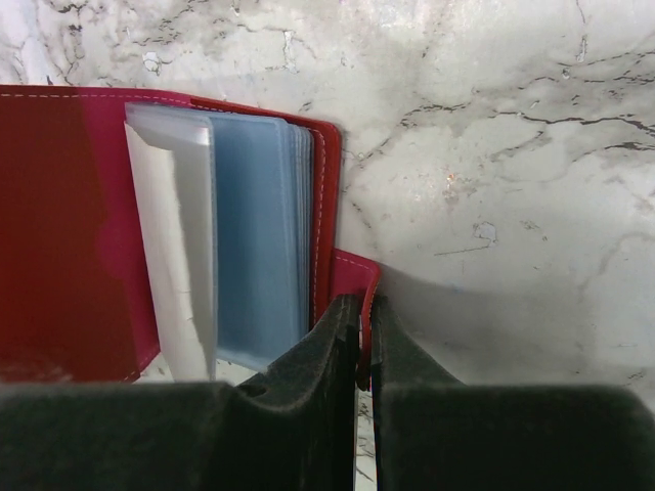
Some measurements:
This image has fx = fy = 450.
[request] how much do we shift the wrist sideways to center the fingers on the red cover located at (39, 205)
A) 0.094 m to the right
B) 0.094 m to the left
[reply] B
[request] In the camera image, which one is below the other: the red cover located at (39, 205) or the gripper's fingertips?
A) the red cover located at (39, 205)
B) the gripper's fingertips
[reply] B
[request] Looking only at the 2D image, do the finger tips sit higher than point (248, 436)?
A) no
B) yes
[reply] B
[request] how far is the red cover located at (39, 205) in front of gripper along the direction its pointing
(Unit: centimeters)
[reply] 1.0 cm
